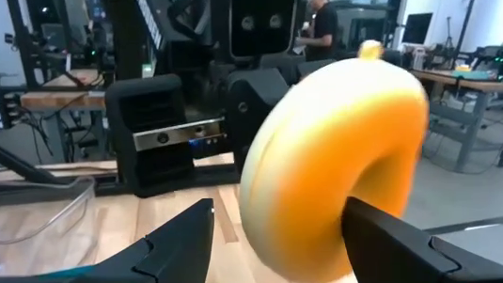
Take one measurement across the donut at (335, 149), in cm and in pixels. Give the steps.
Actual size ~ 7.4 cm
Edge pixels: (255, 253), (412, 76)
Size in pixels = sqrt((412 - 255)**2 + (253 - 76)**2) = 237 px
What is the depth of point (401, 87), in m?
0.09
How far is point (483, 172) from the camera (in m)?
2.99
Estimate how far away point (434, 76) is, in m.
3.16
